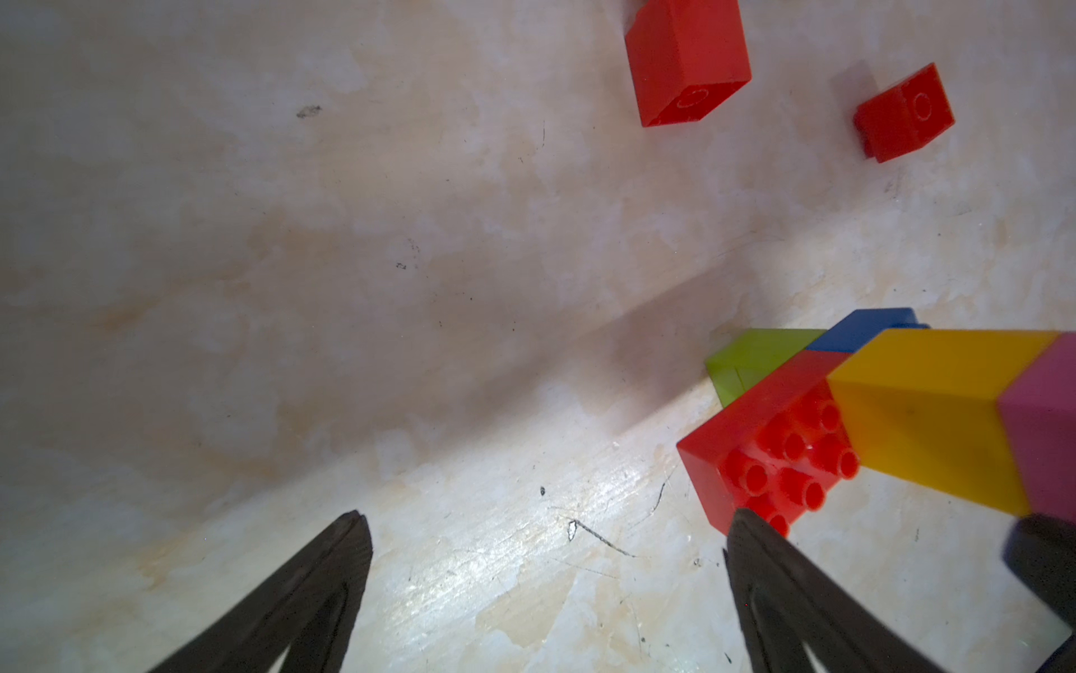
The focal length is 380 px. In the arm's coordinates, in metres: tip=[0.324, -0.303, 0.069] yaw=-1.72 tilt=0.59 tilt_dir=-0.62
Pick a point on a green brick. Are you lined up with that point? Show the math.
Green brick: at (760, 349)
Spot straight below the gripper: (501, 465)
Gap right in the picture ~ 0.110 m
Gap up in the picture ~ 0.043 m
Picture right, in the arm's axes = (cos(yaw), sin(yaw)) = (cos(-1.72), sin(-1.72)) = (-0.149, -0.989)
Picture up, in the arm's axes = (-sin(yaw), cos(yaw)) = (0.989, -0.149)
Move = gap right * picture right + gap up * picture up = 0.110 * (-0.149, -0.989) + 0.043 * (0.989, -0.149) = (0.026, -0.115) m
Target = tip + move = (0.324, -0.303) + (0.026, -0.115) = (0.350, -0.418) m
Distance to move = sqrt(0.026**2 + (-0.115)**2) = 0.118 m
Lined up (within 0.02 m)? 0.118 >= 0.02, so no
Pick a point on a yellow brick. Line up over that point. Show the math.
Yellow brick: at (917, 388)
Spot straight below the gripper: (501, 465)
Gap right in the picture ~ 0.095 m
Gap up in the picture ~ 0.034 m
Picture right, in the arm's axes = (cos(yaw), sin(yaw)) = (cos(-1.72), sin(-1.72)) = (-0.149, -0.989)
Picture up, in the arm's axes = (-sin(yaw), cos(yaw)) = (0.989, -0.149)
Move = gap right * picture right + gap up * picture up = 0.095 * (-0.149, -0.989) + 0.034 * (0.989, -0.149) = (0.019, -0.099) m
Target = tip + move = (0.324, -0.303) + (0.019, -0.099) = (0.343, -0.402) m
Distance to move = sqrt(0.019**2 + (-0.099)**2) = 0.101 m
Lined up already (within 0.02 m)? 0.101 >= 0.02, so no
